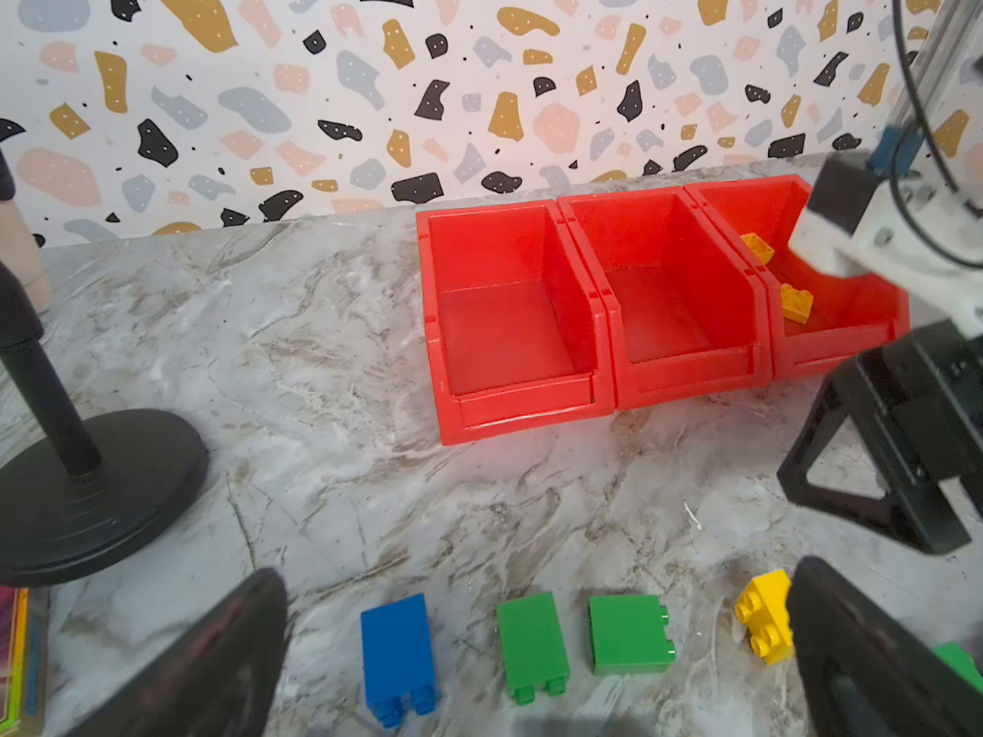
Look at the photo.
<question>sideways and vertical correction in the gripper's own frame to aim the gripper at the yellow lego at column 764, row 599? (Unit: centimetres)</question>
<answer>Move 12.2 centimetres to the right and 15.8 centimetres down.</answer>
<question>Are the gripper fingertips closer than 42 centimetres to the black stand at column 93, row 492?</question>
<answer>yes</answer>
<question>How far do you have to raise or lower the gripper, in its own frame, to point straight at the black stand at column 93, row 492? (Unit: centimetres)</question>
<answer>The gripper's vertical error to the black stand at column 93, row 492, expressed in its own frame, is 13.1 centimetres down.</answer>
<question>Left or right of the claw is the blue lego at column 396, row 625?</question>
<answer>For the blue lego at column 396, row 625, it's left.</answer>
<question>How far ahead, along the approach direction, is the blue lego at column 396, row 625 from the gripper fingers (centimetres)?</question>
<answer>About 9.9 centimetres.</answer>
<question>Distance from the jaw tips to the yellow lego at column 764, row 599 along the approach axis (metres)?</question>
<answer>About 0.111 metres, forward only.</answer>
